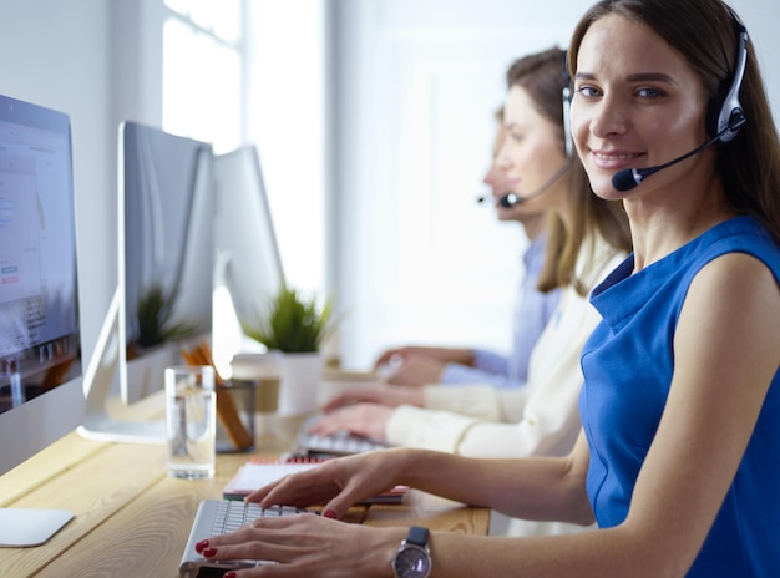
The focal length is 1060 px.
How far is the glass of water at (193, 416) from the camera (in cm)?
152.9
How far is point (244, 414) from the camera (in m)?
1.740
